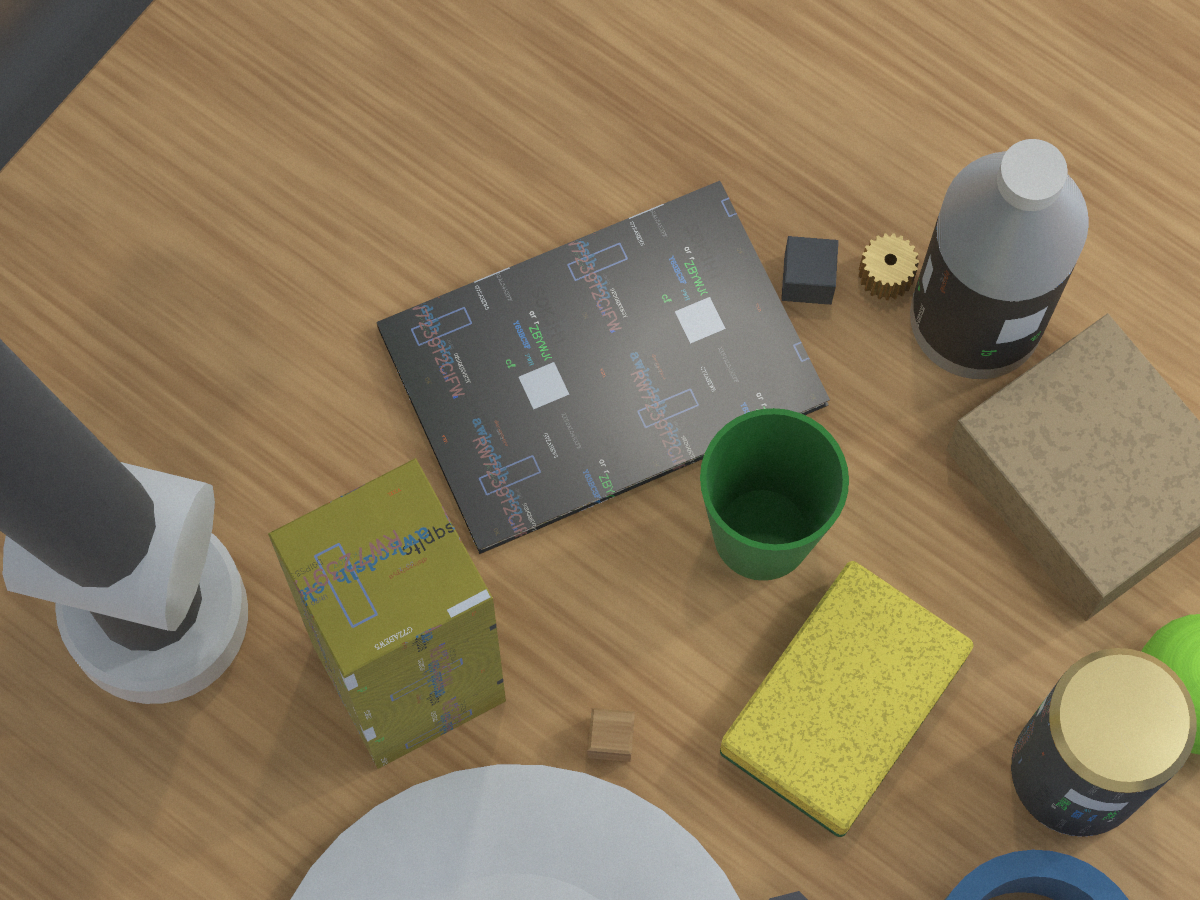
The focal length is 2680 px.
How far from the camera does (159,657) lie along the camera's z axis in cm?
129.2

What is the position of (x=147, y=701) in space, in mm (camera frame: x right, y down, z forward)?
(-222, 123, 1312)

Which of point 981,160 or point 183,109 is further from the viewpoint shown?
point 183,109

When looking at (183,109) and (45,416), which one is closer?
(45,416)

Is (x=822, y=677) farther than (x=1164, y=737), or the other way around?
(x=822, y=677)

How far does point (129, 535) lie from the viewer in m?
1.12

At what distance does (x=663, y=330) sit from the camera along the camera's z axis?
4.506ft

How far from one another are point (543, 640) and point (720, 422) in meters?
0.14

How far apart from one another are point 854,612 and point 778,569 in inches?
1.68

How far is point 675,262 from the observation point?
4.545ft

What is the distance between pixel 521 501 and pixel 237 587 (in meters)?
0.15

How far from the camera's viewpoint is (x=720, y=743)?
1.32 metres

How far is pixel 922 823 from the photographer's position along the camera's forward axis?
1305 millimetres

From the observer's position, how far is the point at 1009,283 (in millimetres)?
1252

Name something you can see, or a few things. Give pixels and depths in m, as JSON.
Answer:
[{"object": "block", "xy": [810, 270], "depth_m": 1.366}, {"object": "gear", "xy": [888, 266], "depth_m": 1.373}]

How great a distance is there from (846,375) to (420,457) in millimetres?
222

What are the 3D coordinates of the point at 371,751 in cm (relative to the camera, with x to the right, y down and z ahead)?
(-10.8, 14.3, 127.0)

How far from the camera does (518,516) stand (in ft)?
4.40
